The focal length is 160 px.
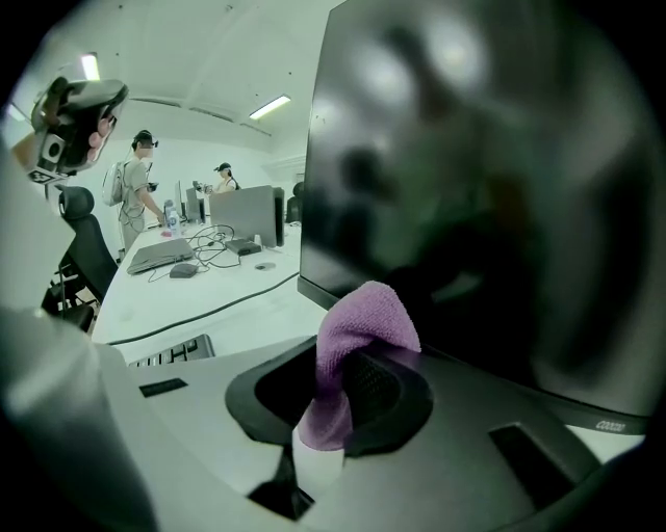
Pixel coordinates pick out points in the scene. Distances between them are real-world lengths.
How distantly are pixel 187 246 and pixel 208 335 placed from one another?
1.934 feet

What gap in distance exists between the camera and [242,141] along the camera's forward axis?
3.602m

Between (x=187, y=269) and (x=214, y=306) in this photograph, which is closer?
(x=214, y=306)

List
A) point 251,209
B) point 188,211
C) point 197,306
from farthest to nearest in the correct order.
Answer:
1. point 188,211
2. point 251,209
3. point 197,306

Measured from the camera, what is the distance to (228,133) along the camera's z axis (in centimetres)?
317.9

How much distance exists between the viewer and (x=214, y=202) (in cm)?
87.3

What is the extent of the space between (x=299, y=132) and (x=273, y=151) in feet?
4.068

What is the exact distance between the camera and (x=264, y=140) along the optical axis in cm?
416.0

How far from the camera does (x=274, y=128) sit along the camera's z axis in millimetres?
3953

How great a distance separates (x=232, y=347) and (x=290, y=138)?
5346mm

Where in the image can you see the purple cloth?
(359,323)

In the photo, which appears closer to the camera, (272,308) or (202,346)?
(202,346)

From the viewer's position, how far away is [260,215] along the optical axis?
61.0 cm

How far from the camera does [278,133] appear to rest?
4052 millimetres

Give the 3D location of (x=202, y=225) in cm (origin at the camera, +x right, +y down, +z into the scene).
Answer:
(-118.4, -32.3, 118.6)

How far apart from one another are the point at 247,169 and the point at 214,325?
5.249 meters

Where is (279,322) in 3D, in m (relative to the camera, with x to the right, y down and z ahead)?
(-0.094, 0.112, 0.266)

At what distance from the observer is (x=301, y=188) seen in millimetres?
1353
